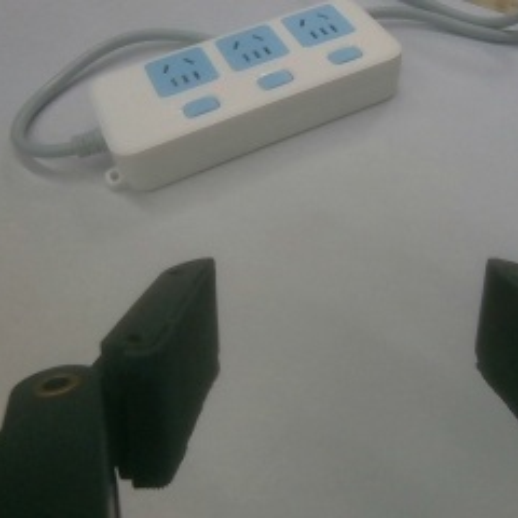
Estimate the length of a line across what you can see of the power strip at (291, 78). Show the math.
Actual span: about 16.7 cm
Endpoints: (101, 139), (397, 44)
Span in the image = sqrt((397 - 101)^2 + (139 - 44)^2) = 311 px
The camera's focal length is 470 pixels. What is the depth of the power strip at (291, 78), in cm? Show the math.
Distance from the camera = focal length * actual span / span in the image = 470 * 16.7 / 311 = 25.2 cm
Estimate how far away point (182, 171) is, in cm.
24.8
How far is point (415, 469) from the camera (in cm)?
17.3
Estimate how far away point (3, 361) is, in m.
0.203
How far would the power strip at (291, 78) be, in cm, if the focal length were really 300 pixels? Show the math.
Distance from the camera = focal length * actual span / span in the image = 300 * 16.7 / 311 = 16.1 cm
